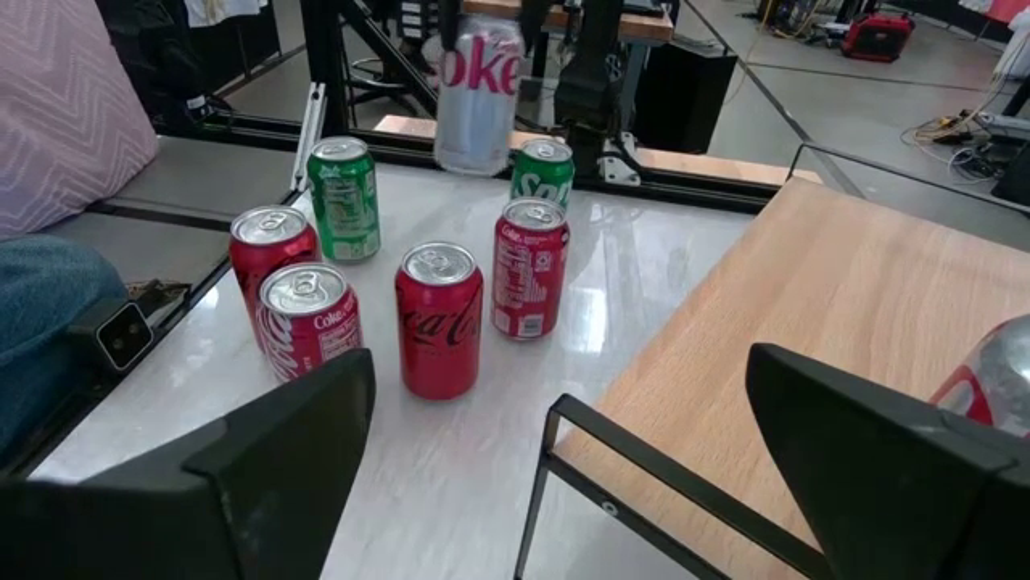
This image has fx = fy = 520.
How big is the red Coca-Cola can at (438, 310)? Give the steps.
Actual size ~ 12.6 cm
Opposite edges: (438, 242), (438, 398)
Size in the image = 398 - 242 = 156 px
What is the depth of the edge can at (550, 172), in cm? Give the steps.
Actual size ~ 6.2 cm
Opposite edges: (515, 166), (574, 177)
Size in the image = sqrt((574 - 515)**2 + (177 - 166)**2) = 60 px
Depth = focal length * actual size / size in the image = 520 * 6.2 / 60 = 53.7 cm
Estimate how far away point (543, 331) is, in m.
0.487
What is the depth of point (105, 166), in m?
2.249
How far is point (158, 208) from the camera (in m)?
2.152
